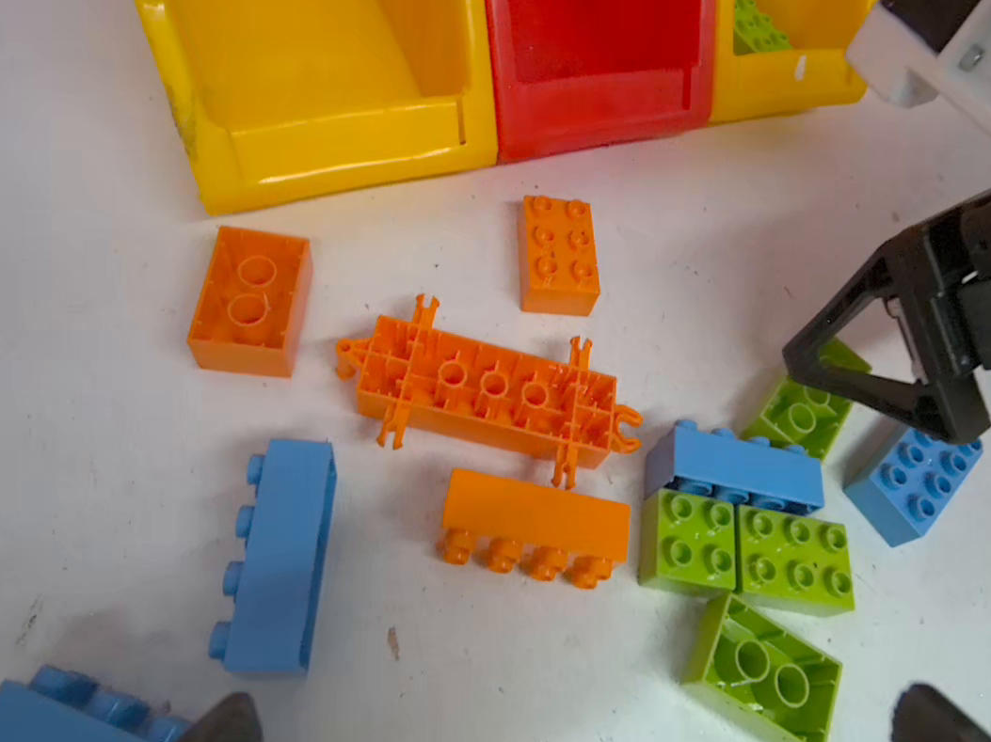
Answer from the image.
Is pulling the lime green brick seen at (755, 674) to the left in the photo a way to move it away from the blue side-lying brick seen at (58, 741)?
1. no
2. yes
1
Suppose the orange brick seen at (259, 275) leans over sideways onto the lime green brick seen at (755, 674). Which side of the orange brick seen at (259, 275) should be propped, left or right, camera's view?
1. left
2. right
2
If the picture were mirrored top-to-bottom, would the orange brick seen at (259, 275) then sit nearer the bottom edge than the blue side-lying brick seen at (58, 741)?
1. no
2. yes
2
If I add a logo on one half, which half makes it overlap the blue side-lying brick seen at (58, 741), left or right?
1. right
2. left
2
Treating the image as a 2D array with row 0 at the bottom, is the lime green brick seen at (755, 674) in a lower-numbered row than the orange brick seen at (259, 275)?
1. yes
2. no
1
